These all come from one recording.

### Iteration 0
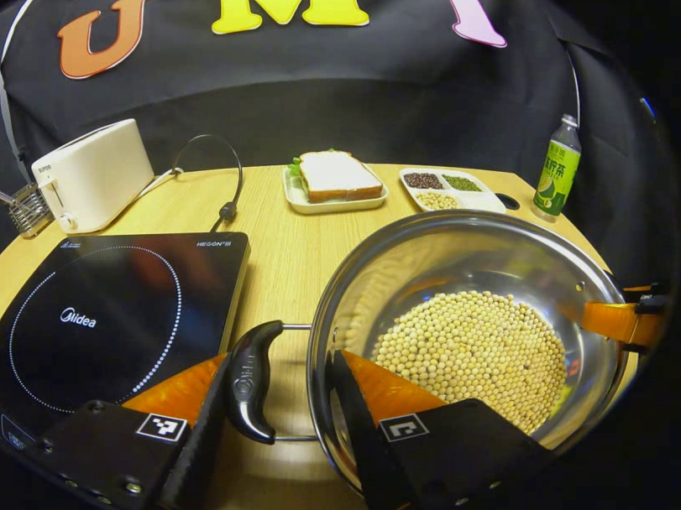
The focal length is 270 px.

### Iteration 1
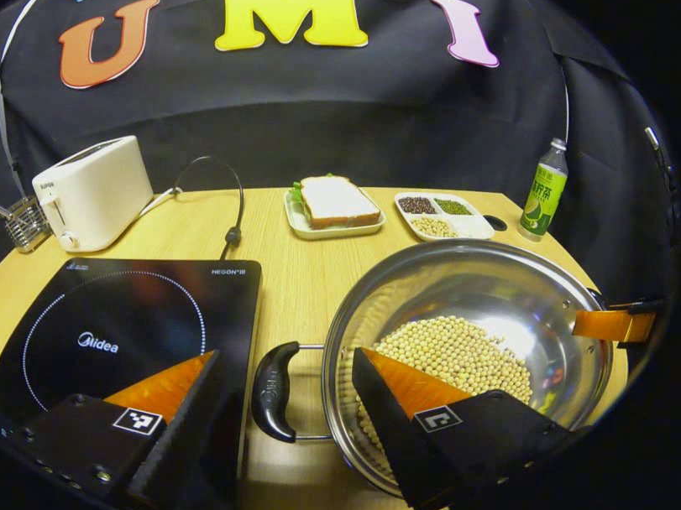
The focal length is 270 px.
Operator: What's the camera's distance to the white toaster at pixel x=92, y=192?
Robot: 24.7 cm
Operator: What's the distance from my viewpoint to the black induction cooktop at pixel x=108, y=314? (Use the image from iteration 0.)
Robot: 14.3 cm
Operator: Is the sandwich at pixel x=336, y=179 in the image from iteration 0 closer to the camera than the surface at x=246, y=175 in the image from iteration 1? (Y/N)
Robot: Y
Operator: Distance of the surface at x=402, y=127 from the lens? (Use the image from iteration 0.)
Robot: 53.8 cm
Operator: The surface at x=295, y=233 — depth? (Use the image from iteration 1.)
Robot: 38.1 cm
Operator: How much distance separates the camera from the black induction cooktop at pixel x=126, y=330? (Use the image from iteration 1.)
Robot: 15.9 cm
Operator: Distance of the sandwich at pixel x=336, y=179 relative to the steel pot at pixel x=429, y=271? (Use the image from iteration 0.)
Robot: 20.0 cm
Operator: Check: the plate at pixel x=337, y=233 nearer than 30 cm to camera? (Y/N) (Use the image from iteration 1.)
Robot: N
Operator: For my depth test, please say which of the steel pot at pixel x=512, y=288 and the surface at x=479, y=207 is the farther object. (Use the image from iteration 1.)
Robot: The surface at x=479, y=207
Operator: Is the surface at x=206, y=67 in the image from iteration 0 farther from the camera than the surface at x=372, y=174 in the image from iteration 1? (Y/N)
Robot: N
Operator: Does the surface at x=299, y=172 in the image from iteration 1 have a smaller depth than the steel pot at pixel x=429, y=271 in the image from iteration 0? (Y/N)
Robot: N
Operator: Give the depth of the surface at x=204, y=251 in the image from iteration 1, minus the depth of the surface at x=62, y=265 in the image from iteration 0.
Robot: 16.3 cm
